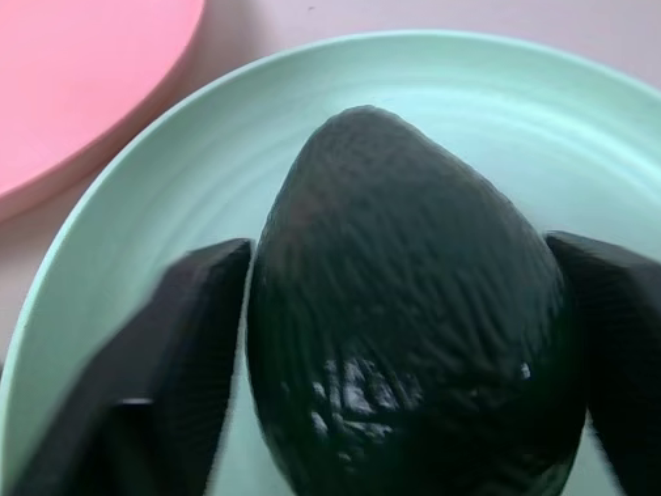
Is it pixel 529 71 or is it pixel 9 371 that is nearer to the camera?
pixel 9 371

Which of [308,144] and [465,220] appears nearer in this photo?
[465,220]

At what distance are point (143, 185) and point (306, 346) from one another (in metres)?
0.086

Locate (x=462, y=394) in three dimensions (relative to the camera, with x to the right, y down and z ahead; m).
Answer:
(0.017, 0.018, 0.065)

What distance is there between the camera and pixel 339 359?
0.224ft

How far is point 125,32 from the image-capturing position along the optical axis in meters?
0.192

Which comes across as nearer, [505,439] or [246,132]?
[505,439]

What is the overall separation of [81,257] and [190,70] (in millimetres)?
89

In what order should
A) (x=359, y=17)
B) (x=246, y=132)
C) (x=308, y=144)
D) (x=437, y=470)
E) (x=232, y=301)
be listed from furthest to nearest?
(x=359, y=17) > (x=246, y=132) > (x=308, y=144) > (x=232, y=301) > (x=437, y=470)

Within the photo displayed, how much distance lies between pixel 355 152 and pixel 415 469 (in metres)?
0.055

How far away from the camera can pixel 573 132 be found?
161 mm

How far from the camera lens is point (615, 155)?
0.157 m

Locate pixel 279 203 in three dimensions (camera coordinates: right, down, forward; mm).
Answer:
(-9, -8, 97)

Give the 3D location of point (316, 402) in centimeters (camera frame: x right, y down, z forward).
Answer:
(-0.2, 2.0, 6.8)

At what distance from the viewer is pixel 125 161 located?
0.133 metres

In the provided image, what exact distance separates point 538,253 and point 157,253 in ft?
0.314

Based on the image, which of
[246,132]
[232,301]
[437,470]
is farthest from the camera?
[246,132]

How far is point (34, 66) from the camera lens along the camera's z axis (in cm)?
18.3

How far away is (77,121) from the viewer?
0.169 m

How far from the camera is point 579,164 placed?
159 millimetres

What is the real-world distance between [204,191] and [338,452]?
0.097m

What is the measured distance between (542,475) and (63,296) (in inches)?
4.06

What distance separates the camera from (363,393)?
6.6 centimetres
